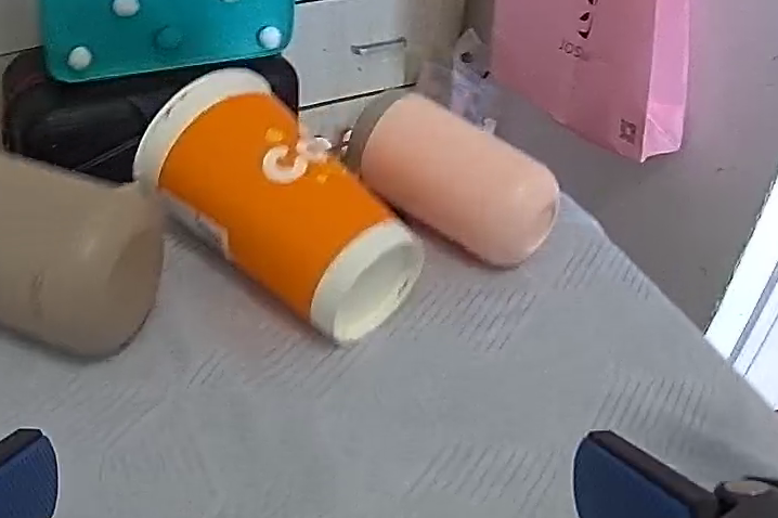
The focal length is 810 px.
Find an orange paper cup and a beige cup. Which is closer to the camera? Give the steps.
Orange paper cup: pixel (228, 154), depth ≈ 37.8 cm
Beige cup: pixel (40, 251), depth ≈ 32.0 cm
Depths: 32.0 < 37.8
Closer to the camera: beige cup
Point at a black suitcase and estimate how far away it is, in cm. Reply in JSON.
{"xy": [89, 129], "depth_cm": 87.4}
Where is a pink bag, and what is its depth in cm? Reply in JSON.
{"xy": [588, 37], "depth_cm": 96.0}
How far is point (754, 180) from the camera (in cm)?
84.6
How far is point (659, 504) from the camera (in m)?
0.107
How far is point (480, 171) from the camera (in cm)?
40.7
